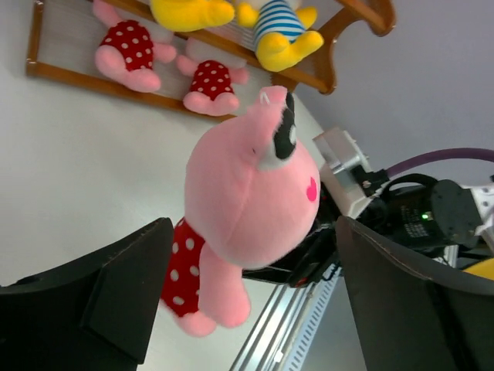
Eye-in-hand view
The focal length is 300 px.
**How much distance lies between the red polka-dot dress located at [129, 38] and the pink doll located at [252, 177], point to point (mm)?**
400 mm

**Can I get the width of the pink doll located at [252, 177] (mm)?**
77 mm

**How far back from the lens is the red polka-dot dress located at [129, 38] (mm)?**
447 mm

**What's the overall length of the pink doll located at [252, 177] (mm)?**
156 mm

